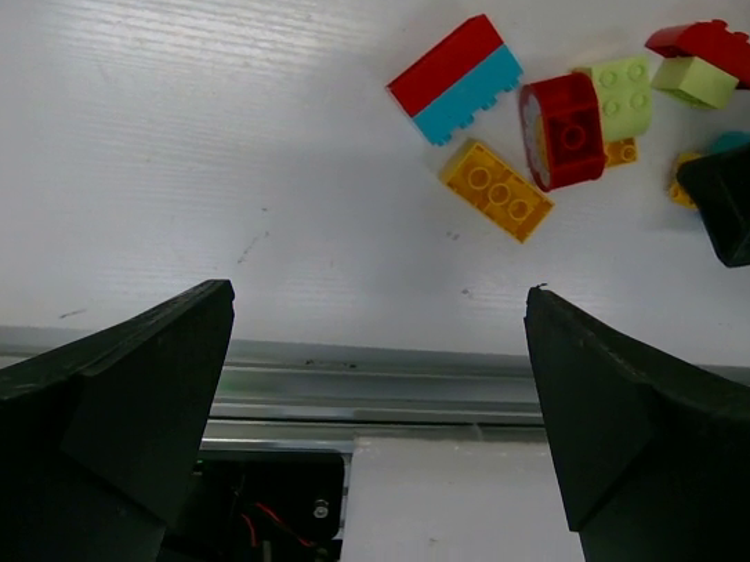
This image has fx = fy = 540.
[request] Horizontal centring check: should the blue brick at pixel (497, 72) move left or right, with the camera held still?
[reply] Left
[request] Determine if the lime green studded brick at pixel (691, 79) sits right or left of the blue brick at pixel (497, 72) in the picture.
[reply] Right
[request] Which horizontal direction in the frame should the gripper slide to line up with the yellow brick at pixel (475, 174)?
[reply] Right
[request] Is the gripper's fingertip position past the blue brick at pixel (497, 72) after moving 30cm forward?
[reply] Yes
